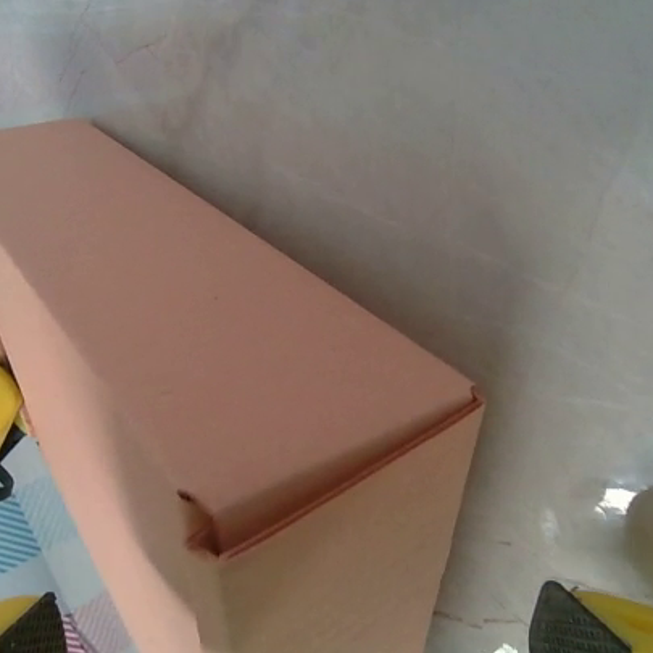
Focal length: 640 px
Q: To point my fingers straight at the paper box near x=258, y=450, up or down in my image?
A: up
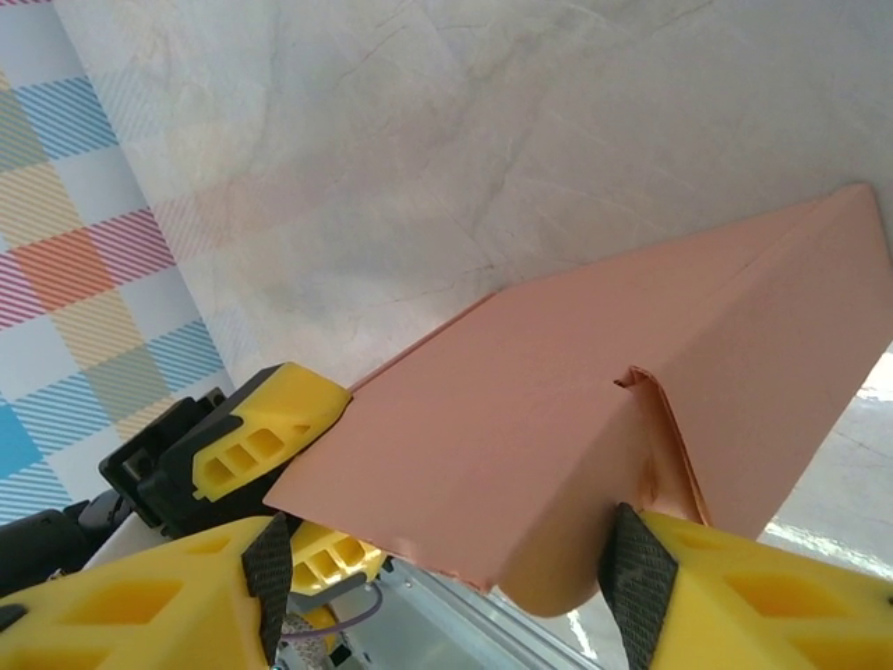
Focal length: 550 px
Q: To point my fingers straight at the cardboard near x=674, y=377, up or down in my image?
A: up
